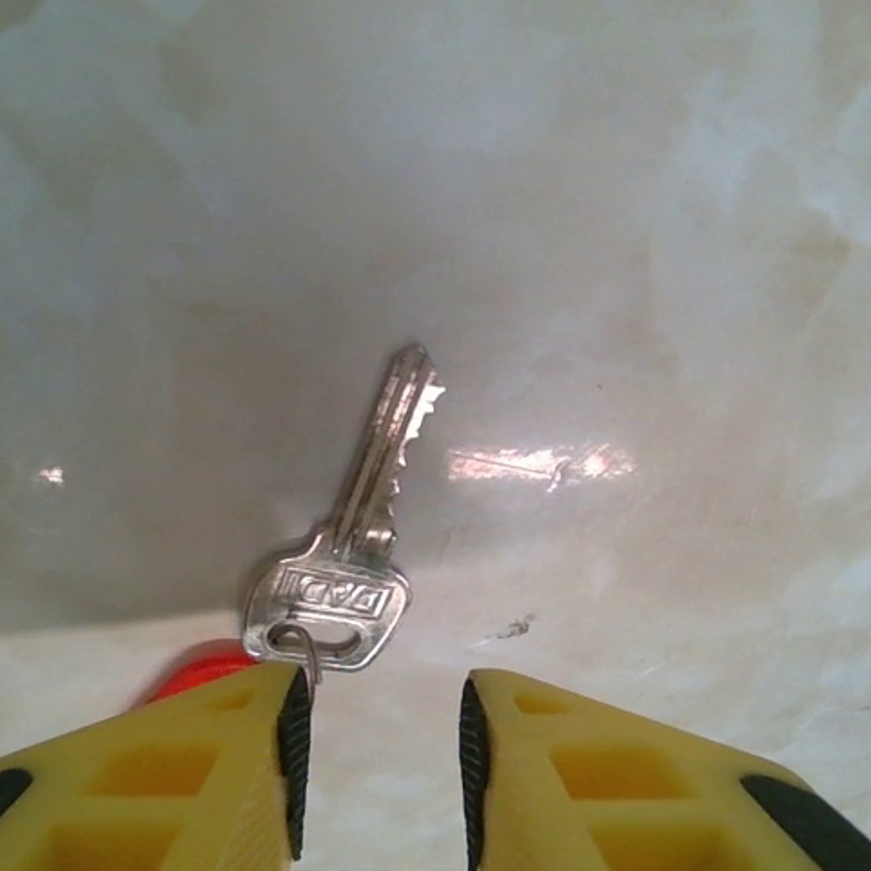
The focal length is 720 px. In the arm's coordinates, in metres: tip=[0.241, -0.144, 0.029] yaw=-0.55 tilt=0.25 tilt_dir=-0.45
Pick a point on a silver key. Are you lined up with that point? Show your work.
Silver key: pixel (342, 588)
Going straight down, the gripper lands at: (356, 614)
Offset right in the image ~ -0.002 m
Offset up in the image ~ 0.006 m
Image right, in the arm's axes = (cos(yaw), sin(yaw)) = (cos(-0.55), sin(-0.55)) = (0.853, -0.523)
Image up, in the arm's axes = (-sin(yaw), cos(yaw)) = (0.523, 0.853)
Move = offset right * image right + offset up * image up = -0.002 * (0.853, -0.523) + 0.006 * (0.523, 0.853) = (0.001, 0.006) m
Goal = tip + move = (0.241, -0.144) + (0.001, 0.006) = (0.242, -0.138) m
Length of the move = sqrt(0.001**2 + 0.006**2) = 0.006 m
Lined up (within 0.02 m)? 0.006 < 0.02, so yes
